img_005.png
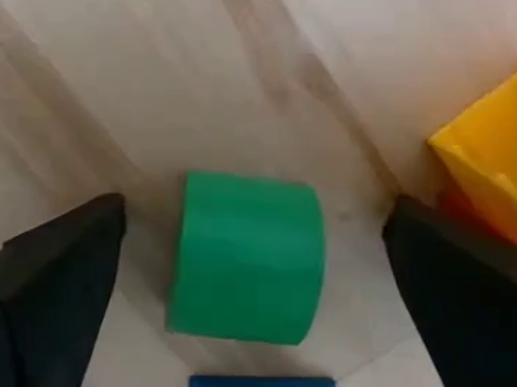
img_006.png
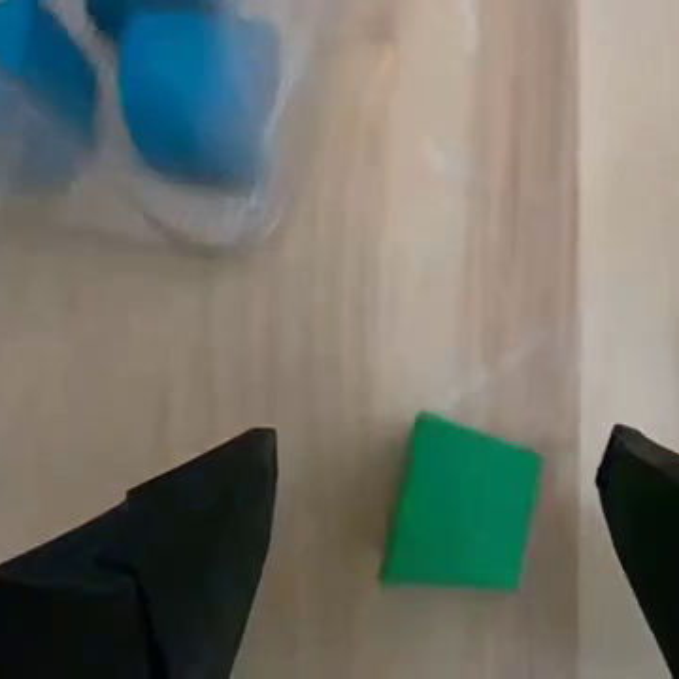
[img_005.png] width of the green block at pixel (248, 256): 1 inch.
